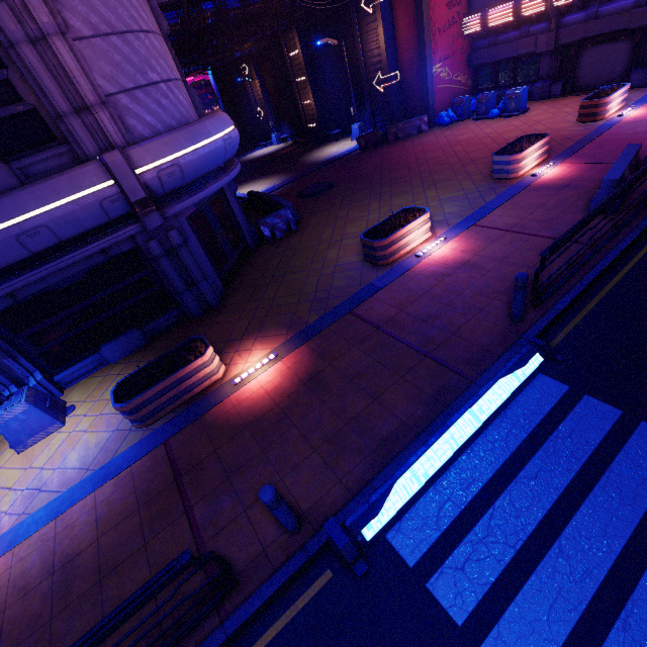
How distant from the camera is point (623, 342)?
566 cm

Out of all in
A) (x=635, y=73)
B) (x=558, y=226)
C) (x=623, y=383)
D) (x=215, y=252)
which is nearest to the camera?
(x=623, y=383)

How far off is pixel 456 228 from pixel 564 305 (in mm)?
4360

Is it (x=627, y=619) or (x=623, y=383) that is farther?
(x=623, y=383)

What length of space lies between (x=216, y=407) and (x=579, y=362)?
694cm

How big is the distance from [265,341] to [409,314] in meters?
3.62

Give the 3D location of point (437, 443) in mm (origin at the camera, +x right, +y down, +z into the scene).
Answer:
(1772, 1866, 5039)

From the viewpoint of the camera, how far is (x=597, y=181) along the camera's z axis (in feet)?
32.0

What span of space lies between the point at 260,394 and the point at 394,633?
433 centimetres

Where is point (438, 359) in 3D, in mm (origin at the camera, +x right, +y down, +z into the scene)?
(2221, 695, 6262)

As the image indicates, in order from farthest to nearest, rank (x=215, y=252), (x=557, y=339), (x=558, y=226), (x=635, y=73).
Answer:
1. (x=635, y=73)
2. (x=215, y=252)
3. (x=558, y=226)
4. (x=557, y=339)

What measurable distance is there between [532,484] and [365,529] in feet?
7.72

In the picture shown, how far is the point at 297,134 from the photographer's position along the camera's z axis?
106ft

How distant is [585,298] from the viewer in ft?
21.8

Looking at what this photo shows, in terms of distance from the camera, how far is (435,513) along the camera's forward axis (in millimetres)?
4473

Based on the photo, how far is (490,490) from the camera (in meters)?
4.49

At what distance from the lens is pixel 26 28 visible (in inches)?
243

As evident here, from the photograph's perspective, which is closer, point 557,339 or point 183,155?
point 557,339

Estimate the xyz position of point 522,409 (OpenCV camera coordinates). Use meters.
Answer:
(3.22, 1.40, 5.24)

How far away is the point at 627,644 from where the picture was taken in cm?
317

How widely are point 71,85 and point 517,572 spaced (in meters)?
11.5

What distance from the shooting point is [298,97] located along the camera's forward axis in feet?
91.6
